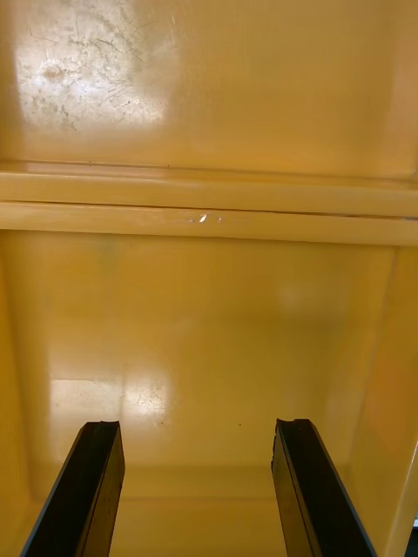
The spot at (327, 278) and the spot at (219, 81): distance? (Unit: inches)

6.5 inches

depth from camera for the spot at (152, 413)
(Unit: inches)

11.8 inches

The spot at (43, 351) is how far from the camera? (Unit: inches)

10.9 inches

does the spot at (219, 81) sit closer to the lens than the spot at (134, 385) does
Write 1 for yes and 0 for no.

1

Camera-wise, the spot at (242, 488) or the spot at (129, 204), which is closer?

the spot at (129, 204)

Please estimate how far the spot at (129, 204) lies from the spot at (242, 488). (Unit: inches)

11.7 inches

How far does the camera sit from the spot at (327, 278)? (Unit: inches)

10.6 inches

